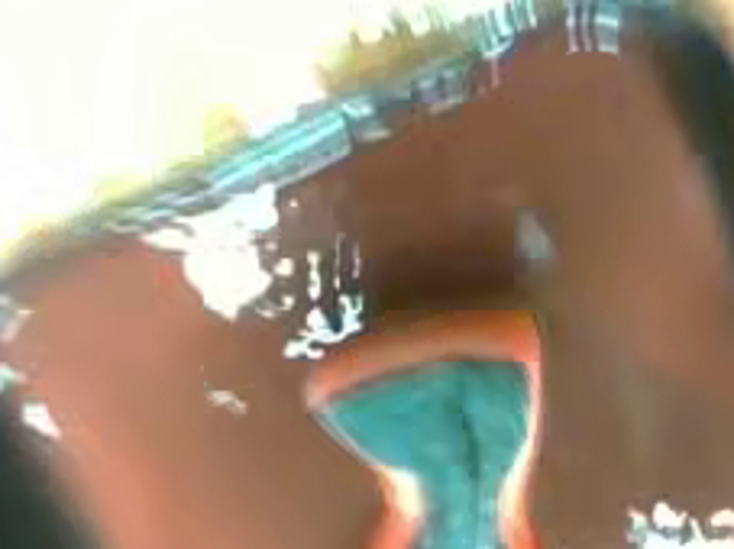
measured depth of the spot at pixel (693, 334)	24.2 cm
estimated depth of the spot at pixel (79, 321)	24.8 cm
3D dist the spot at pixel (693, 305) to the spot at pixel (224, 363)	11.1 cm
